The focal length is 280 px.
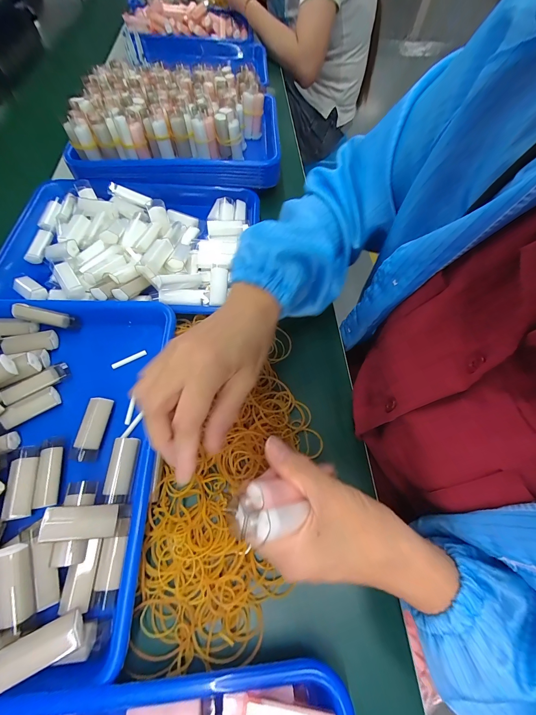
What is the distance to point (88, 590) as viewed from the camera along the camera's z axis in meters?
0.225

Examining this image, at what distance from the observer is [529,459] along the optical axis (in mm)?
149

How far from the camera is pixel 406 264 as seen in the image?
214 mm

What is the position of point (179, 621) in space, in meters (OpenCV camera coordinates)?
(-0.070, 0.209, 0.225)

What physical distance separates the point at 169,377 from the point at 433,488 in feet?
0.670

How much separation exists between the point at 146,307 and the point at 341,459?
0.290m

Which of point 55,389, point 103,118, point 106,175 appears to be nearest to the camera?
point 55,389

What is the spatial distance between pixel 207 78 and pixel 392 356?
1.786ft

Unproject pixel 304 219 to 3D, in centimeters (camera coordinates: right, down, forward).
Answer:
(3.6, -13.4, 27.6)

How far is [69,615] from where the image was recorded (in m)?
0.207

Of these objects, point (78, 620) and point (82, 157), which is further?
point (82, 157)

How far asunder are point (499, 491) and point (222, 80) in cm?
63.2

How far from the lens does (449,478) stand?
0.188 m

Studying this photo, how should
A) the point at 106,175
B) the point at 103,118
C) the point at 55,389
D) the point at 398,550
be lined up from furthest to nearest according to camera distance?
the point at 106,175
the point at 103,118
the point at 55,389
the point at 398,550

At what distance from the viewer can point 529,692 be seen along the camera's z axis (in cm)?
15.2

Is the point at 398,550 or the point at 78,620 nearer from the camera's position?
the point at 398,550

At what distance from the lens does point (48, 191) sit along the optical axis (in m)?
0.430

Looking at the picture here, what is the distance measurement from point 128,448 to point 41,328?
18.4cm

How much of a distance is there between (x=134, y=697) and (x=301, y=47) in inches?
42.80

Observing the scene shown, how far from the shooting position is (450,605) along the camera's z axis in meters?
0.172

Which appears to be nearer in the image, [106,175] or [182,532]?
[182,532]

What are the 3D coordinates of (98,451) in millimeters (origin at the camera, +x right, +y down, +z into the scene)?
(-165, 92, 277)

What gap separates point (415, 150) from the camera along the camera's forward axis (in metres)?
0.222
